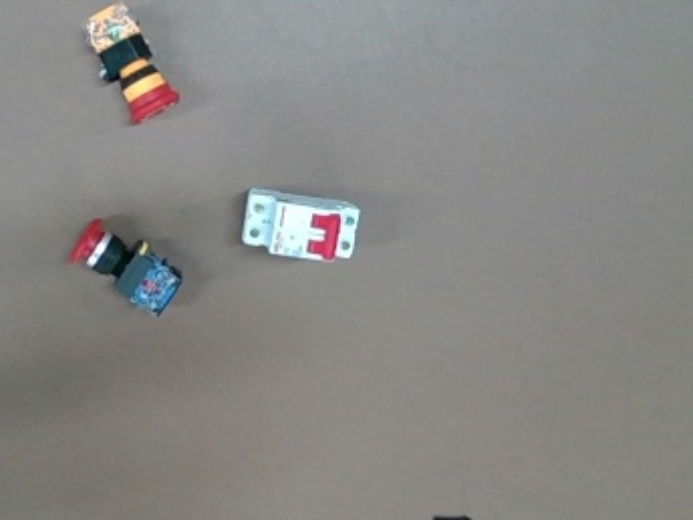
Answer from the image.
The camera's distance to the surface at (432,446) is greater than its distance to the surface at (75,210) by 88 mm.
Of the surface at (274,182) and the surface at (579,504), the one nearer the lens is the surface at (274,182).
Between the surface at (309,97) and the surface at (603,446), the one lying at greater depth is the surface at (603,446).
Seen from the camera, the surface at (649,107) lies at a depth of 611 mm.
